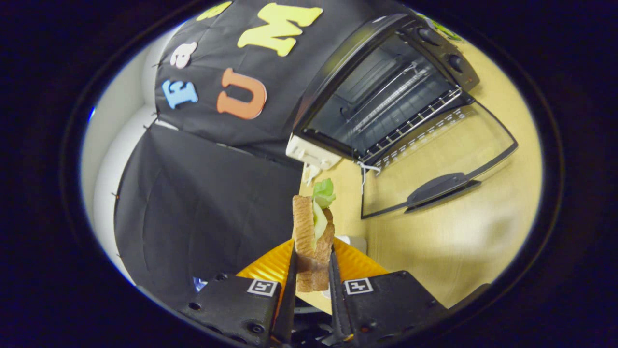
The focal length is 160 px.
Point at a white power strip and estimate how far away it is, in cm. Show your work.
Location: (311, 152)
Edges: (287, 144), (336, 163)
Size in pixels = √((336 - 287)² + (163 - 144)²) = 53 px
True size ≈ 14.4 cm
Distance from the camera = focal length × true size / size in pixels = 160 × 14.4 / 53 = 43.5 cm
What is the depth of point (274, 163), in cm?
91.0
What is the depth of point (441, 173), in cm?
16.6
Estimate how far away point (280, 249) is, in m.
0.12
